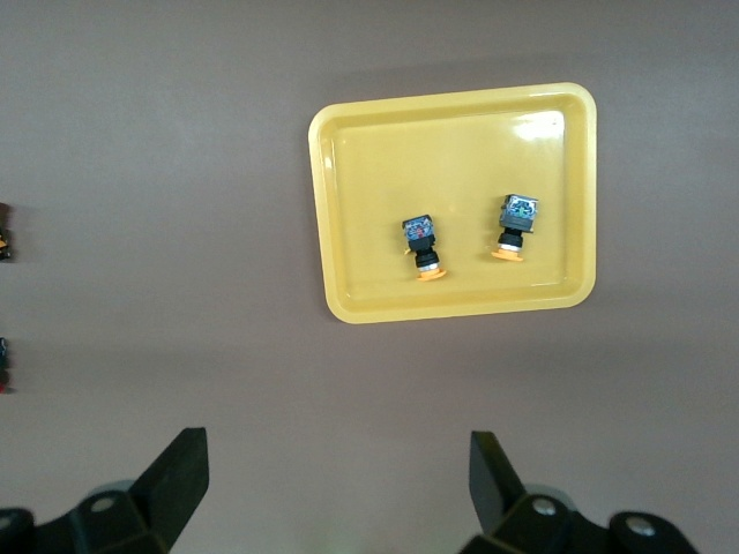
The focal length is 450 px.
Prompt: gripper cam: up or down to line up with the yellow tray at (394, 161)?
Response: Up.

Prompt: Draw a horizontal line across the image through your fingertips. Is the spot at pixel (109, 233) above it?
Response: Yes.

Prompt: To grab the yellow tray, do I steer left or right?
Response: Right.

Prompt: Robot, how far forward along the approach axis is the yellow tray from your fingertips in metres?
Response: 0.408 m.

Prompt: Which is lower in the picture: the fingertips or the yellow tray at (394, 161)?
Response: The fingertips.

